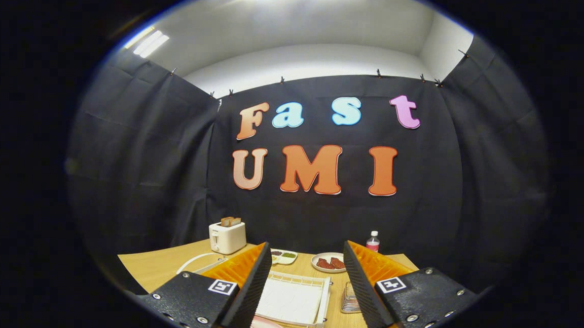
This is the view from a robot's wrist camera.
Which one's further back, the surface at (291, 247) or the small bottle seen at (372, 241)? The surface at (291, 247) is further away.
Depth to the surface at (224, 199), please. Close to 41 inches.
Please report the distance between the lens and the surface at (343, 203). It's 30 inches away.
Let me know the depth of the white dish rack seen at (293, 298). It's about 13 inches away.
Quick one: depth of the white toaster seen at (227, 236)? The white toaster seen at (227, 236) sits about 25 inches away.
Length of the straight line joining the white toaster seen at (227, 236) and the small bottle seen at (372, 241)? Best guess: 25 inches.
Roughly how far is the white dish rack seen at (293, 298) from the surface at (189, 213) in the actual scene? 36 inches or so.
